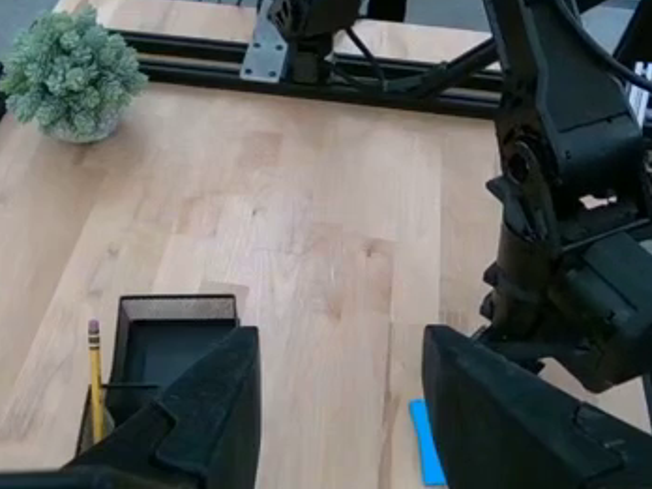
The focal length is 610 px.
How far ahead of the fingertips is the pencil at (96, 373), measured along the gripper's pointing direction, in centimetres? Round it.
28 centimetres or so.
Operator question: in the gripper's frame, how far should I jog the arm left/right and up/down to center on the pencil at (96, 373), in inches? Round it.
You'd move 6 inches to the left and 7 inches down.
